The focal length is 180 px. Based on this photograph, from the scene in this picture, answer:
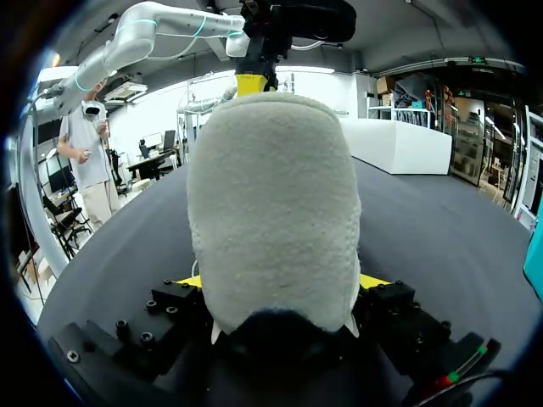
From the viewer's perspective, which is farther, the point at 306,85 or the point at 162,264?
the point at 306,85

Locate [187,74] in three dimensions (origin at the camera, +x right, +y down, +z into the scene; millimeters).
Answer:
(-2528, -3503, 3122)

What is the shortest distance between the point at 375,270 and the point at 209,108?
190.5 cm

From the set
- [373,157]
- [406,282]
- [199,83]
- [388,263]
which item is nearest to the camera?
[406,282]

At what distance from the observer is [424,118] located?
7.045 ft

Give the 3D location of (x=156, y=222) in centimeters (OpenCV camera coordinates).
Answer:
(-19.9, 2.2, 22.6)

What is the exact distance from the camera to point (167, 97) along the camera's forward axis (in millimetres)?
3402

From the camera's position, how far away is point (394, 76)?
9.726 feet

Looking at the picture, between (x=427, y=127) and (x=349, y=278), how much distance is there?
361.8 cm

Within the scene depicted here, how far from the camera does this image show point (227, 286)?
57mm

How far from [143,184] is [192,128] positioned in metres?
1.079

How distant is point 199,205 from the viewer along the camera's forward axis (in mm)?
60

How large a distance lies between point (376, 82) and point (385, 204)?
5.563m

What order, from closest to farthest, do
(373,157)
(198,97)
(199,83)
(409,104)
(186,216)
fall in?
(186,216)
(373,157)
(198,97)
(409,104)
(199,83)

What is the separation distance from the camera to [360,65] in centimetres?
345.0

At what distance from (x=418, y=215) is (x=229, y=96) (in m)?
1.582

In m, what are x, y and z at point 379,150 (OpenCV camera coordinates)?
(0.266, -0.162, 0.428)

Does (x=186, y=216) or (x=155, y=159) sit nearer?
(x=186, y=216)

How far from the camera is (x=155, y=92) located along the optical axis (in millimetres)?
3184

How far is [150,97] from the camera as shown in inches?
127.70

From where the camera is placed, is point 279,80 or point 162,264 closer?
point 162,264

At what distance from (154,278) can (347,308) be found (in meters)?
0.168

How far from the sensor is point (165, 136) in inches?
63.62
